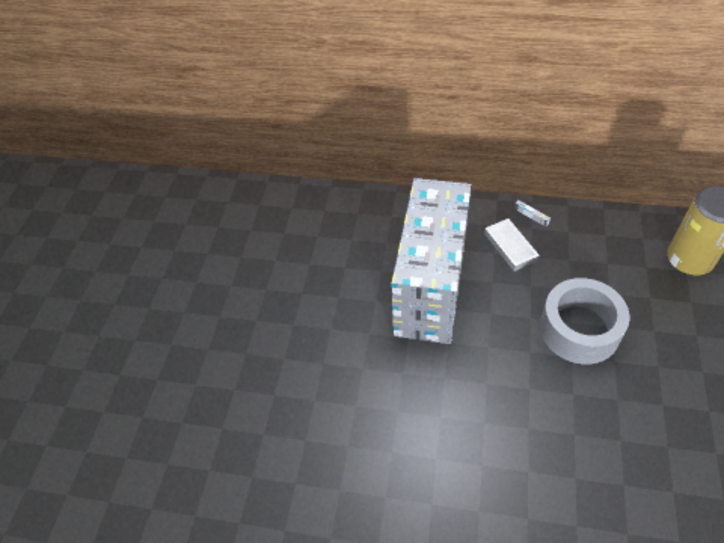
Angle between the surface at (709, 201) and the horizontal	1 deg
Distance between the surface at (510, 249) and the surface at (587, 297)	5.5 inches
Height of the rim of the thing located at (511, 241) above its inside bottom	0.4 inches
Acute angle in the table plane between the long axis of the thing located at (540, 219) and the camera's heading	43 deg
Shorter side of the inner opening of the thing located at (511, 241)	1.3 inches
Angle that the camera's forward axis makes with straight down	37 deg
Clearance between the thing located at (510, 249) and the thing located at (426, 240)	1.4 inches
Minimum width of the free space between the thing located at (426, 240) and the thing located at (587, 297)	4.6 inches
